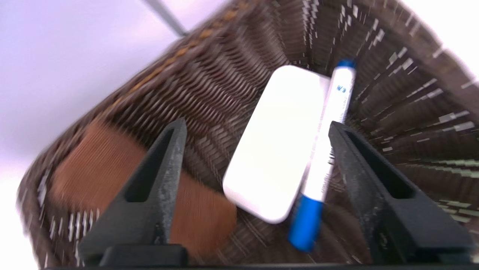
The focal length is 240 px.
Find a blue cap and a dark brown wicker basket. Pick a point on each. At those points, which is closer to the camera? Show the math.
Blue cap: at (305, 227), depth ≈ 18.2 cm
Dark brown wicker basket: at (413, 113), depth ≈ 15.8 cm
Depths: 15.8 < 18.2
Answer: dark brown wicker basket
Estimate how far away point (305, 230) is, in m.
0.18
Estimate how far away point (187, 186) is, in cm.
19.2
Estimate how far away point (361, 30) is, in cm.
16.0
